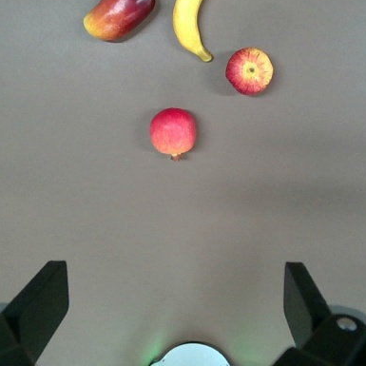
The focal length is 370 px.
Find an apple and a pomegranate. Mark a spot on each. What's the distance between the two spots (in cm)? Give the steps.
Apple: pixel (249, 71), depth ≈ 56.6 cm
Pomegranate: pixel (173, 132), depth ≈ 58.3 cm
Offset across the image ≈ 15.0 cm
Depth offset = 58.3 - 56.6 = 1.7 cm
Straight-line distance = sqrt(offset across the image^2 + depth offset^2) = sqrt(15.0^2 + 1.7^2) = 15.1 cm
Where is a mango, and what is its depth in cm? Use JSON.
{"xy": [120, 11], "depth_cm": 56.8}
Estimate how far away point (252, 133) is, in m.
0.646
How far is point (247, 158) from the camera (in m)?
0.654
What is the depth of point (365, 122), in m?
0.633
